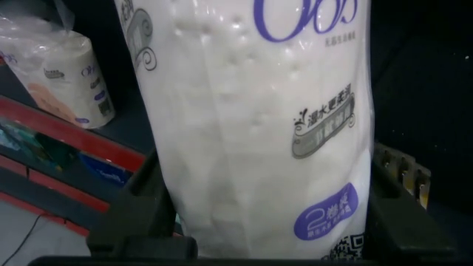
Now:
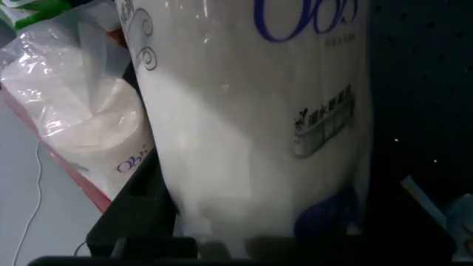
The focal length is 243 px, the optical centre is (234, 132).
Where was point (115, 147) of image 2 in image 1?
[81, 56]
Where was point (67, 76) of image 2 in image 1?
[38, 28]
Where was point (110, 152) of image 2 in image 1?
[79, 58]
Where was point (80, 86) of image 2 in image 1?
[49, 32]
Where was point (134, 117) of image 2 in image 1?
[88, 43]
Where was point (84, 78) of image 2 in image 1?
[49, 29]
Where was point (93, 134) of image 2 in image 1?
[68, 50]
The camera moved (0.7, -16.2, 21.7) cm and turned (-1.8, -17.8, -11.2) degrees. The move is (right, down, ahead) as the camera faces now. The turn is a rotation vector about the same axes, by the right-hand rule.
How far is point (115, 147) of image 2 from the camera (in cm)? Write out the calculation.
In image 1: (81, 56)
Lens distortion: small
Without the rotation = (81, 56) rotated by (1.8, 17.8, 11.2) degrees = (186, 39)
Parallax in y = 39 - 147 = -108 px
Pixels from centre = 39 - 132 = -93 px
Depth = (focal length × move down - pixels from centre × move ahead) / parallax = (243 × (-16.2) - (-93) × 21.7) / (-108) = (-3936.6 - (-2018.1)) / (-108) = -1918.5 / (-108) = 17.8 cm
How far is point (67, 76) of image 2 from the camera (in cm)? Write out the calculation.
In image 1: (38, 28)
Lens distortion: small
Without the rotation = (38, 28) rotated by (1.8, 17.8, 11.2) degrees = (158, 12)
Parallax in x = 158 - 67 = 91 px
Pixels from centre = 158 - 234 = -76 px
Depth = (focal length × move right - pixels from centre × move ahead) / parallax = (243 × 0.7 - (-76) × 21.7) / 91 = (170.1 - (-1649.2)) / 91 = 1819.3 / 91 = 20.0 cm
